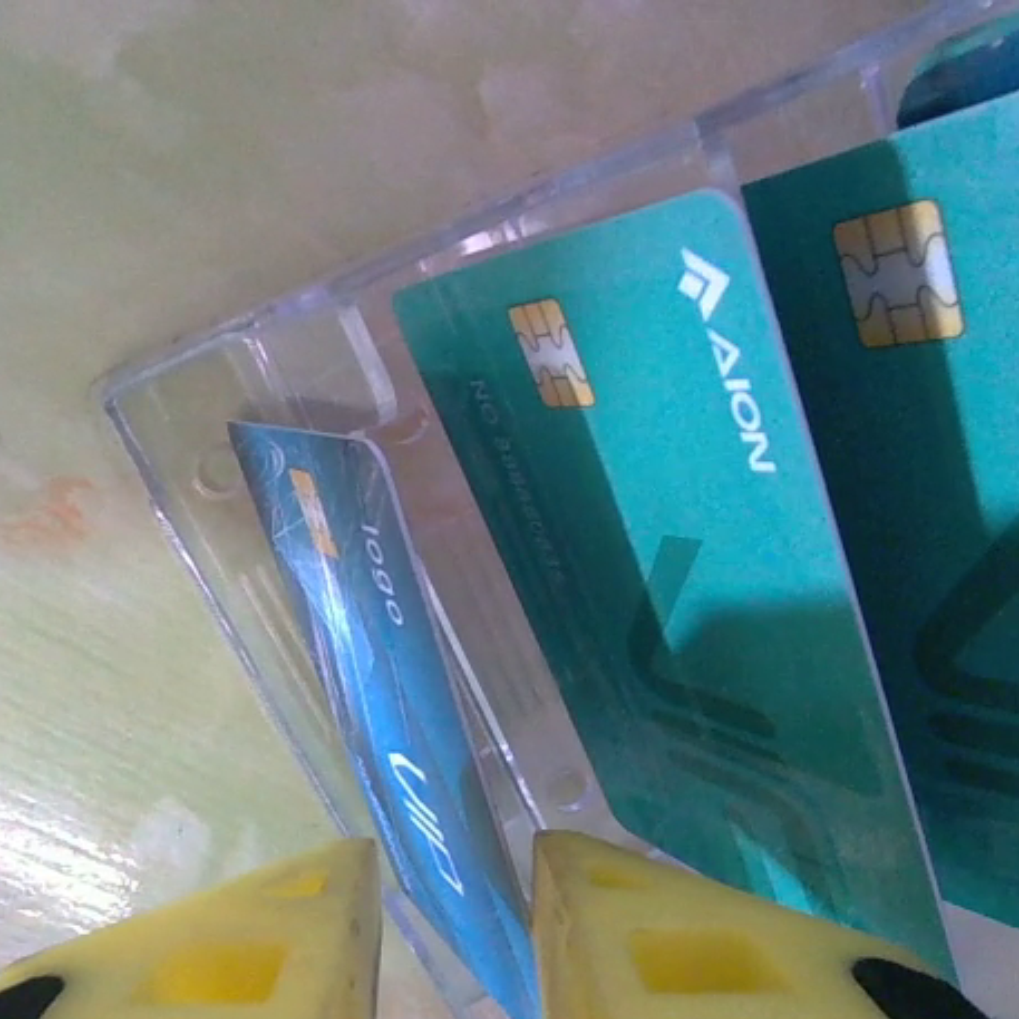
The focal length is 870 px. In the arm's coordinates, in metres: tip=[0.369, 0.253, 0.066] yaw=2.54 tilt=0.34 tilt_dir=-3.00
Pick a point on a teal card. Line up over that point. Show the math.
Teal card: at (957, 266)
Going straight down, the gripper lands at: (457, 876)
Gap right in the picture: about 0.034 m
Gap up in the picture: about 0.060 m
Picture right, in the arm's axes = (cos(yaw), sin(yaw)) = (cos(2.54), sin(2.54)) = (-0.824, 0.566)
Picture up, in the arm's axes = (-sin(yaw), cos(yaw)) = (-0.566, -0.824)
Move = gap right * picture right + gap up * picture up = 0.034 * (-0.824, 0.566) + 0.060 * (-0.566, -0.824) = (-0.062, -0.030) m
Goal = tip + move = (0.369, 0.253) + (-0.062, -0.030) = (0.307, 0.223) m
Length of the move = sqrt((-0.062)^2 + (-0.030)^2) = 0.069 m
Lined up before moving (within 0.02 m)? 0.069 >= 0.02, so no
